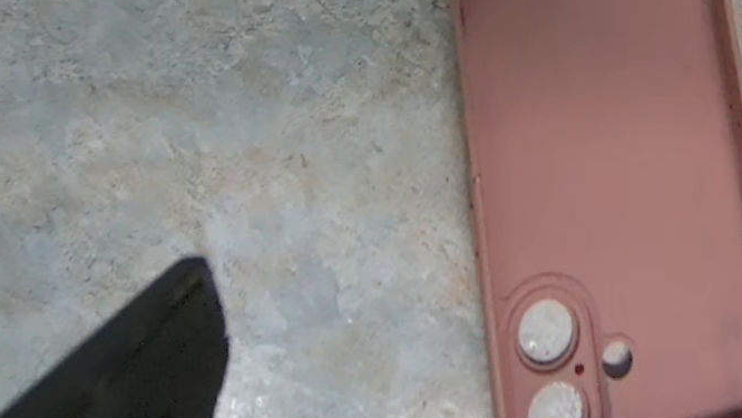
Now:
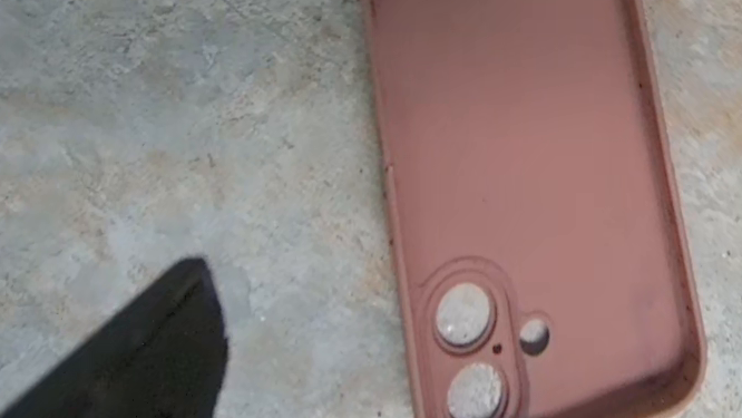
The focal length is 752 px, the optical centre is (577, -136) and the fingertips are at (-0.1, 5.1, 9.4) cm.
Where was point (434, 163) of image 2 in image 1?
[519, 175]
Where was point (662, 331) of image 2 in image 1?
out of view
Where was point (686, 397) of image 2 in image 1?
out of view
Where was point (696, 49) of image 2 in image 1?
out of view
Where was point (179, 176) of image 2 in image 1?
[273, 174]
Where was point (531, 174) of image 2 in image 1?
[617, 192]
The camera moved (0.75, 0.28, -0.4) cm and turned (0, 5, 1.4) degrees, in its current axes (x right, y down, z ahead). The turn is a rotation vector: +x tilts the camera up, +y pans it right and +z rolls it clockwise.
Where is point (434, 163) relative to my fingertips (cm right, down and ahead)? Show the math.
Same point in image 1: (519, 175)
Lens distortion: small
Corrected for the turn = (519, 175) rotated by (0, -5, -1.4) degrees = (460, 180)
Shift in x = 460 - 434 = 26 px
Pixels from centre = 460 - 577 = -117 px
Depth = (focal length × move right - pixels from centre × move ahead) / shift = (752 × 0.75 - (-117) × (-0.4)) / 26 = (564 - 46.8) / 26 = 517.2 / 26 = 19.9 cm
Right of the camera ≈ -3.8 cm
Down from the camera ≈ 7.4 cm
Offset = (right, down, depth) - fingertips = (-3.8, 7.4, 19.9) - (-0.1, 5.1, 9.4) = (-3.7, 2.3, 10.5) cm
Between the fingers? no
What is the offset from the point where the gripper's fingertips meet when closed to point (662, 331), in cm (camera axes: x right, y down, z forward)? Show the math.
Same point in image 1: out of view, so can't triangulate
Estimated depth ≈ 20.0 cm
Right of the camera ≈ 2.3 cm
Down from the camera ≈ 11.6 cm
Offset = (right, down, depth) - fingertips = (2.3, 11.6, 20.0) - (-0.1, 5.1, 9.4) = (2.4, 6.5, 10.6) cm
Between the fingers? no
